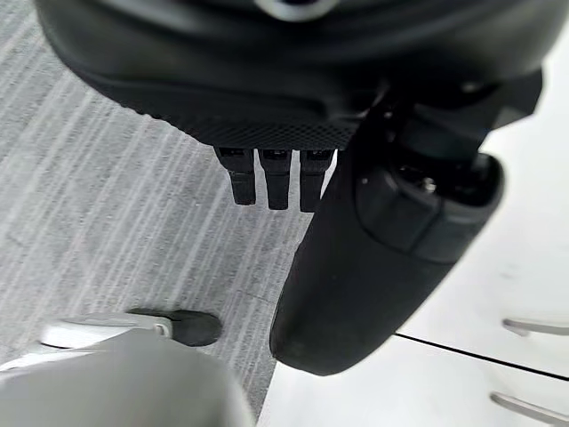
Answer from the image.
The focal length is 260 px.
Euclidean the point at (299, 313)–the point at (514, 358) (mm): 286
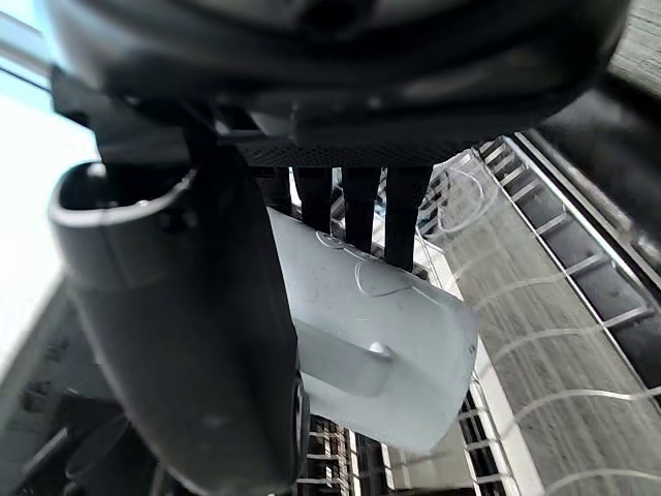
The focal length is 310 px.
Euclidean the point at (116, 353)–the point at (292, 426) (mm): 42
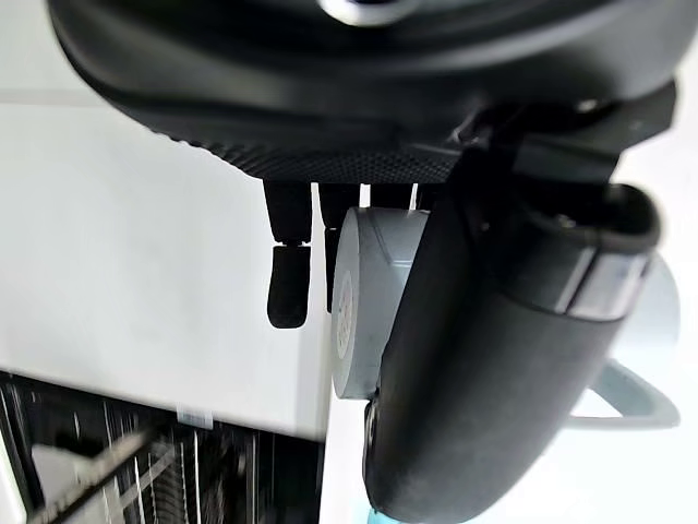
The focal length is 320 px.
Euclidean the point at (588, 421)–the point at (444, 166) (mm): 118
